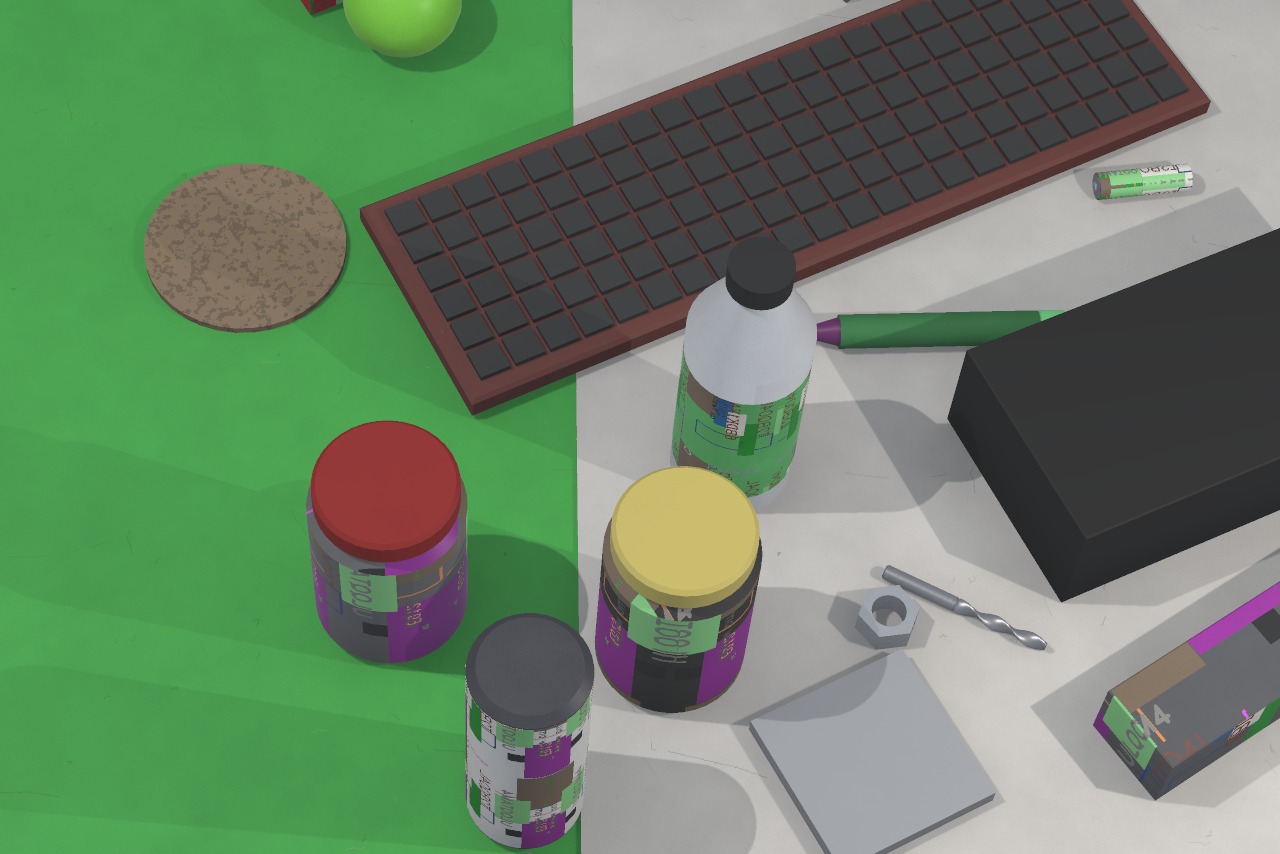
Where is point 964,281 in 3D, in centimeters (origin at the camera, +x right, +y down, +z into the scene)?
(16.5, -7.4, 140.2)

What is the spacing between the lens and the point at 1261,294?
1329 millimetres

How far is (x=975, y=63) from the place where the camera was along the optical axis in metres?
1.46

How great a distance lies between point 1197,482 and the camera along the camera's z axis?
1.27m

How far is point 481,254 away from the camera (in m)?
1.37

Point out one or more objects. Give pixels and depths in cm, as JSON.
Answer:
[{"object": "tile", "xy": [871, 759], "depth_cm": 125.1}, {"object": "marker", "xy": [925, 328], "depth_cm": 136.6}]

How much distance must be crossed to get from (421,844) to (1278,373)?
1.509ft

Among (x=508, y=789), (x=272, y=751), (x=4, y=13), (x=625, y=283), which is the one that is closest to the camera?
(x=508, y=789)

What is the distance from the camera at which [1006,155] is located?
1.42m

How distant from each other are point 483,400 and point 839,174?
0.743 ft

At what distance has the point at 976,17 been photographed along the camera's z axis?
4.826ft

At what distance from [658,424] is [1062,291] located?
22.4cm

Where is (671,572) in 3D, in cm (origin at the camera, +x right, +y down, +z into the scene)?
(1.3, 6.2, 117.2)

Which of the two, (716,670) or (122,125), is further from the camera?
(122,125)

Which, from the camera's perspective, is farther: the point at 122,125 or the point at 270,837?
the point at 122,125

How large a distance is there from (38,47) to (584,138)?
0.29m

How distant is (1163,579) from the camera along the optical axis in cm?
131.8

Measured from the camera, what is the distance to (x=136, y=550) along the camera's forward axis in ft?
4.26
